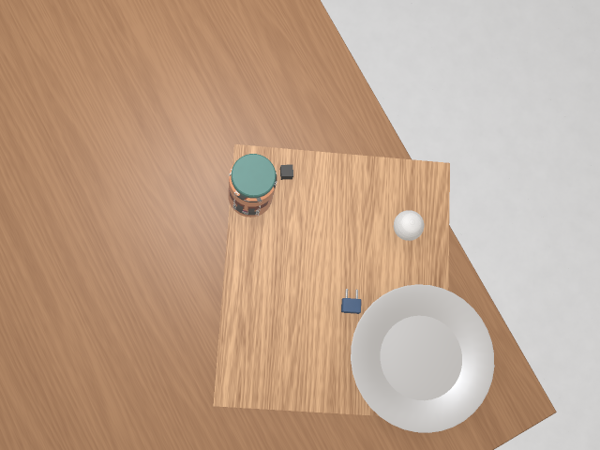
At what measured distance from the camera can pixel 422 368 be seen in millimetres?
1454

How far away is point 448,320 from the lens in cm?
147.7

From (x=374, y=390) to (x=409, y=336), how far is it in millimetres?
120

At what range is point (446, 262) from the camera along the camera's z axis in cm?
150.8

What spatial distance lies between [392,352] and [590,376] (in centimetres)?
112.9

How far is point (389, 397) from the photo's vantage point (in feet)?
4.70

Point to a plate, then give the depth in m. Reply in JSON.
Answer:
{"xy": [422, 358], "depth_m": 1.459}

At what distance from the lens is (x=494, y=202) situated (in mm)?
2424

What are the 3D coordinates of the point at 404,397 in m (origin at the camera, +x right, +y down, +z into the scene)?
(0.188, 0.310, 1.439)

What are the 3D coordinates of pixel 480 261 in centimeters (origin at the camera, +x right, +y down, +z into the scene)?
(53.7, 10.7, 237.8)

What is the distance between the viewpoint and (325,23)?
1.60 meters

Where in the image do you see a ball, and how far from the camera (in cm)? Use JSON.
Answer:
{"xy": [409, 225], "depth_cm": 145.9}

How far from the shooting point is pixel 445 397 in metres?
1.45

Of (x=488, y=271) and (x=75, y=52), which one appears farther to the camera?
(x=488, y=271)

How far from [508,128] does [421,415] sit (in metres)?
1.31

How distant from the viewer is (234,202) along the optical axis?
143.1 centimetres

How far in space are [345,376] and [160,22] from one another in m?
0.77

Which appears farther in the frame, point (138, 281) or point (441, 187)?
point (441, 187)
